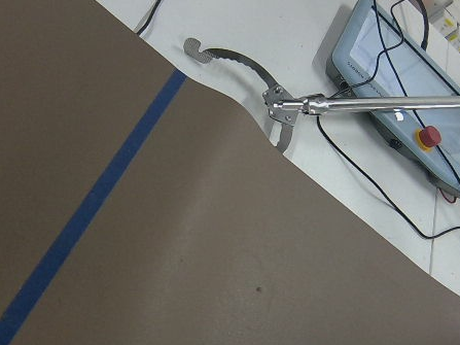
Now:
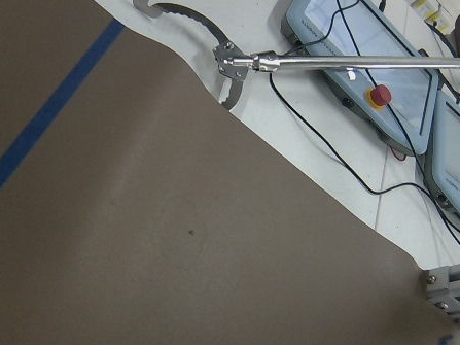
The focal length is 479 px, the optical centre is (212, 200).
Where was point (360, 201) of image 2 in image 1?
[413, 246]
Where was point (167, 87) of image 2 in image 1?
[230, 137]
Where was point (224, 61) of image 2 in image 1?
[274, 105]
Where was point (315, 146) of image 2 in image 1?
[365, 189]
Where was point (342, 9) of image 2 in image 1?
[386, 50]
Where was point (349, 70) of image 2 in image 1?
[397, 111]
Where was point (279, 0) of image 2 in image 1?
[324, 42]
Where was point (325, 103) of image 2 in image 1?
[373, 144]
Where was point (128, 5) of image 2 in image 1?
[179, 51]
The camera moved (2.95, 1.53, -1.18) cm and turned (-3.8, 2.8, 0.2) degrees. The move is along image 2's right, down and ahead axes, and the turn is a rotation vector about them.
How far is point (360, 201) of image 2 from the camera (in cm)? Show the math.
Same point in image 1: (413, 246)
Lens distortion: small
Corrected for the turn = (413, 246) rotated by (3.8, -2.8, -0.2) degrees = (385, 213)
Disparity in x = 385 - 360 = 25 px
Pixels from centre = 385 - 212 = 173 px
Depth = (focal length * move right - pixels from centre * move ahead) / disparity = (479 * 2.95 - 173 * (-1.18)) / 25 = (1413.05 - (-204.14)) / 25 = 1617.19 / 25 = 64.7 cm
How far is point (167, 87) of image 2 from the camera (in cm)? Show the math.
Same point in image 1: (230, 137)
Lens distortion: small
Corrected for the turn = (230, 137) rotated by (3.8, -2.8, -0.2) degrees = (206, 104)
Disparity in x = 206 - 167 = 39 px
Pixels from centre = 206 - 212 = -6 px
Depth = (focal length * move right - pixels from centre * move ahead) / disparity = (479 * 2.95 - (-6) * (-1.18)) / 39 = (1413.05 - 7.08) / 39 = 1405.97 / 39 = 36.1 cm
